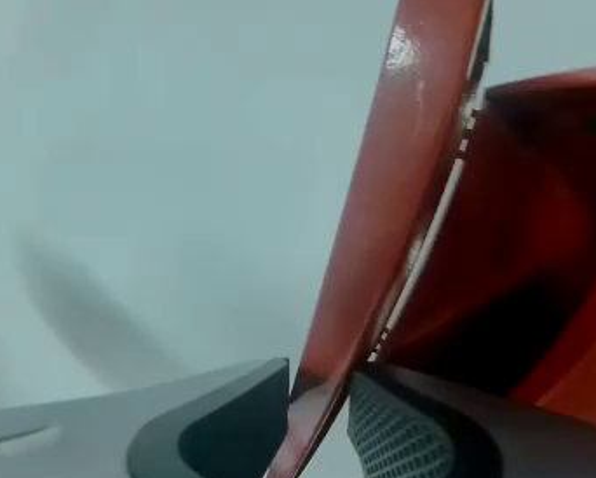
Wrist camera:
**Question:** The spot at pixel [115, 381] — depth in inches?
**Answer:** 18.7

**Question:** The spot at pixel [250, 189] — depth in inches?
**Answer:** 12.5

**Question:** The spot at pixel [209, 95] — depth in inches?
**Answer:** 11.3

